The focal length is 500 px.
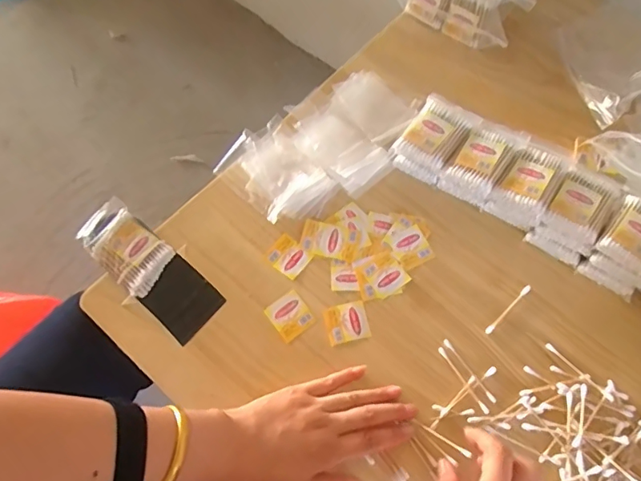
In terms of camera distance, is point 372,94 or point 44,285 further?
point 44,285

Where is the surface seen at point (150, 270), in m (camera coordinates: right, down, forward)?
(-0.181, 0.032, 0.532)

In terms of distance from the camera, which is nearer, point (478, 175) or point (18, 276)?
point (478, 175)

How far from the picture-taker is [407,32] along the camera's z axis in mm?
682

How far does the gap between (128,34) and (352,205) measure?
106.5cm

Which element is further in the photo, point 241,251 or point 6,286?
point 6,286

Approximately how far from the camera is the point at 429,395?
1.563 feet

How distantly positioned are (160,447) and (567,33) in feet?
2.225

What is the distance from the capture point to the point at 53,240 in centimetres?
109.6

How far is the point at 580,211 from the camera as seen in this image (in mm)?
511

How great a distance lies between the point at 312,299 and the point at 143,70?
3.357 ft

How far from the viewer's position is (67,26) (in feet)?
4.464

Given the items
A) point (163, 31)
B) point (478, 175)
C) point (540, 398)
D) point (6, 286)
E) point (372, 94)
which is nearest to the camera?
point (540, 398)

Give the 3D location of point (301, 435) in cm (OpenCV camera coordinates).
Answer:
(-1.6, 16.5, 42.3)

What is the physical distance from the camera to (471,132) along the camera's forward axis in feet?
1.819

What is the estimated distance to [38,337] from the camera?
0.530 m

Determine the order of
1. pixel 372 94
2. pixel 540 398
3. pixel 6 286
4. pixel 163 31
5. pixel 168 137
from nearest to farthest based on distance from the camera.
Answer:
1. pixel 540 398
2. pixel 372 94
3. pixel 6 286
4. pixel 168 137
5. pixel 163 31

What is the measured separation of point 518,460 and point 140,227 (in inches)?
16.75

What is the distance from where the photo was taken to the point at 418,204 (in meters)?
0.582

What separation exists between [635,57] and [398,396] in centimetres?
50.6

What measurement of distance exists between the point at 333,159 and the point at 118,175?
2.442 ft

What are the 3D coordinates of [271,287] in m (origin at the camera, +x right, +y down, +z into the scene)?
(-0.052, 0.050, 0.532)

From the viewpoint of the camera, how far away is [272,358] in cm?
50.0
